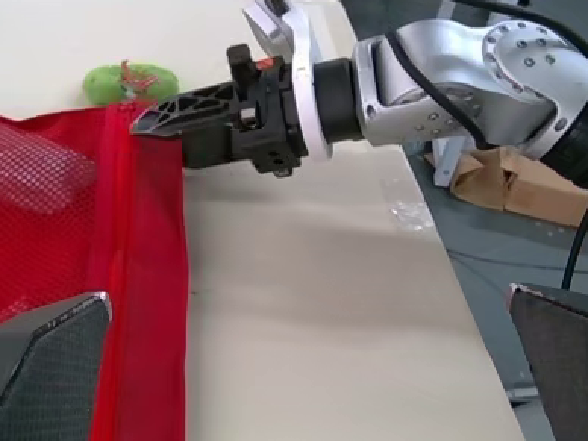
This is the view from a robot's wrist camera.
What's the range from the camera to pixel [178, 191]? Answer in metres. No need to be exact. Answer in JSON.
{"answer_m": 0.35}

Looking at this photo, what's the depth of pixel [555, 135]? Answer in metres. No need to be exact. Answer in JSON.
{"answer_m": 0.33}

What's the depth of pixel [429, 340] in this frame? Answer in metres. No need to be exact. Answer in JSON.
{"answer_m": 0.33}

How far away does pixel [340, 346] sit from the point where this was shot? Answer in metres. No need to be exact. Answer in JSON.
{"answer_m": 0.32}

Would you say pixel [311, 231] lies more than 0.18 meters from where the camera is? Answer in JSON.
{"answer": true}

